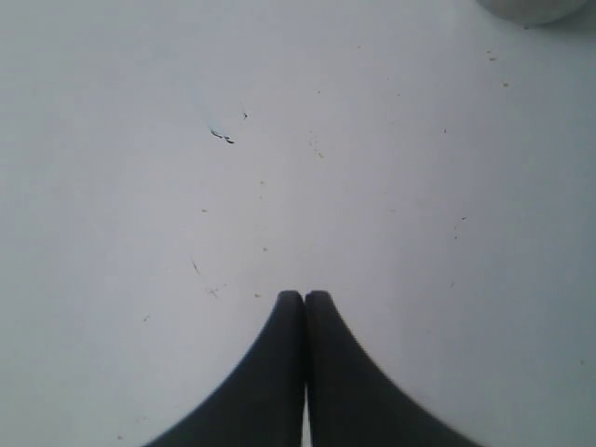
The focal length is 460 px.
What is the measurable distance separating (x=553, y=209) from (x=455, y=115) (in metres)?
0.07

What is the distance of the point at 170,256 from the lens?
23.6cm

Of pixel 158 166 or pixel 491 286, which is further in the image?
pixel 158 166

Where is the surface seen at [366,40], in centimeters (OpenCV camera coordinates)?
(3.7, -8.6, 24.4)

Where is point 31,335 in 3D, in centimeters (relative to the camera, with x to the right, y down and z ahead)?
(-13.5, 6.8, 23.6)

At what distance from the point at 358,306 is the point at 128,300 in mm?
116

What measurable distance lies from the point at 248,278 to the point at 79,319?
3.49 inches

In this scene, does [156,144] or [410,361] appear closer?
[410,361]

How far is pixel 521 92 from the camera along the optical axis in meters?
0.23

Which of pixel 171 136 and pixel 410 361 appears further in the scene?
pixel 171 136

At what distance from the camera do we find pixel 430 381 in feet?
0.71

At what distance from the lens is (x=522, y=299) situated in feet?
0.72

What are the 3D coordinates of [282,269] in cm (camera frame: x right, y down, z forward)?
(-0.7, 3.4, 23.0)

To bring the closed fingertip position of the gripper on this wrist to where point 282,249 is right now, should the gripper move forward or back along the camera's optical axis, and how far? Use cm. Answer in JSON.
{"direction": "forward", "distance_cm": 11.2}

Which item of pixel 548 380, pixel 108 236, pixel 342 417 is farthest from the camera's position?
pixel 108 236

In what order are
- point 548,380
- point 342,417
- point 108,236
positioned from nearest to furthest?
point 342,417 < point 548,380 < point 108,236

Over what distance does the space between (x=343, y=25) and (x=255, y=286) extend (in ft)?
0.47

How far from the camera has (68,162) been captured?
0.814 feet

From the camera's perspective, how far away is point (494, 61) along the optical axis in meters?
0.24

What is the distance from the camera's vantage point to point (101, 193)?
0.801 feet

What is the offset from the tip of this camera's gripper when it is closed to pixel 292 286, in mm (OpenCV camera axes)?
(-3, 10, 109)

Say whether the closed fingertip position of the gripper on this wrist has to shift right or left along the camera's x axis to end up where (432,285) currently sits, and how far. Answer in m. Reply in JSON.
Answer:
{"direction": "right", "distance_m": 0.064}

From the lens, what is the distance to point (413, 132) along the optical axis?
0.770ft

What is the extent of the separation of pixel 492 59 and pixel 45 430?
29.2 cm

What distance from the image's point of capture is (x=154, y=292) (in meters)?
0.23

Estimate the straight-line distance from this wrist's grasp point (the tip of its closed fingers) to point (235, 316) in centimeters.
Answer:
11.7

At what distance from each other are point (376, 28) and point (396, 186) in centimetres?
8.6
